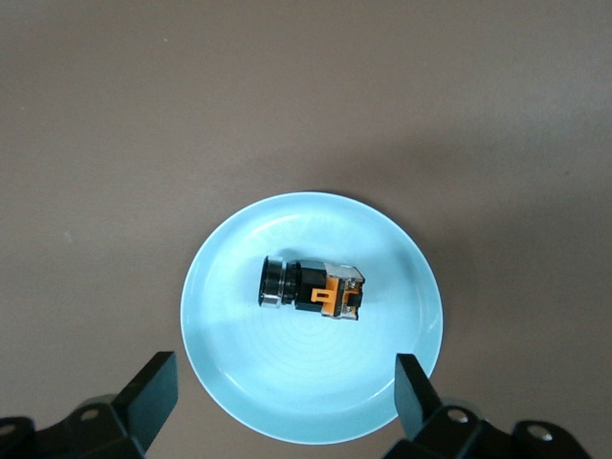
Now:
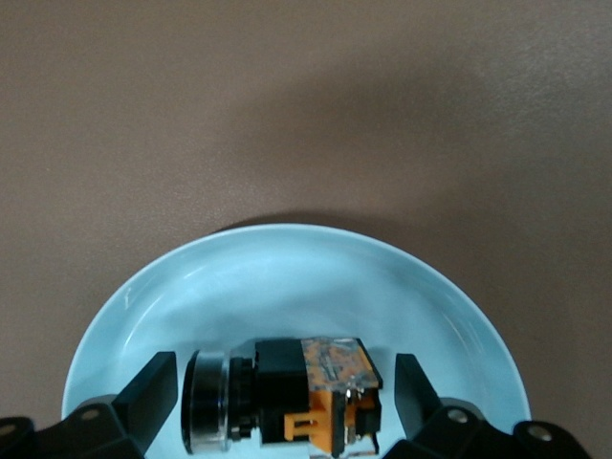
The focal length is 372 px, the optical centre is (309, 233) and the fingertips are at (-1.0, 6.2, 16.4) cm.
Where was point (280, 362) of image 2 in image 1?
[312, 265]
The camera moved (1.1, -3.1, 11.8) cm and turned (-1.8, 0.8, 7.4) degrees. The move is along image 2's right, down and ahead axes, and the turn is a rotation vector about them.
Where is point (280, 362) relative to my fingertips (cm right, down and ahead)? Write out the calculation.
Match in image 1: (312, 265)
Lens distortion: small
Without the rotation = (312, 265) rotated by (1.8, -0.8, -7.4) degrees = (310, 253)
Disparity in y = 253 - 362 = -109 px
Pixels from centre = 253 - 233 = 20 px
Depth = (focal length * move down - pixels from centre * move ahead) / disparity = (372 * (-3.1) - 20 * 11.8) / (-109) = (-1153.2 - 236) / (-109) = -1389.2 / (-109) = 12.7 cm
Right of the camera = (x - centre x) * depth / focal length = (280 - 309) * 12.7 / 372 = -1.0 cm
Down from the camera = (y - centre y) * depth / focal length = (362 - 233) * 12.7 / 372 = 4.4 cm
Offset = (right, down, depth) - fingertips = (-1.0, 4.4, 12.7) - (-1.0, 6.2, 16.4) = (0.0, -1.8, -3.7) cm
Would closing now pinch that exact spot? no
